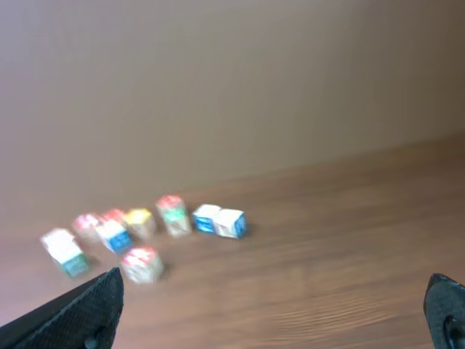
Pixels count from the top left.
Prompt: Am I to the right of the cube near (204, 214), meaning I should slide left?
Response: Yes

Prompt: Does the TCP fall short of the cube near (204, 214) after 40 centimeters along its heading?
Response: No

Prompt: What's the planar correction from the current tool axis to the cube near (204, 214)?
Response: Left: 10.6 centimeters, down: 18.0 centimeters

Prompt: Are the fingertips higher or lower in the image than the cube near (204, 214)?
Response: Lower

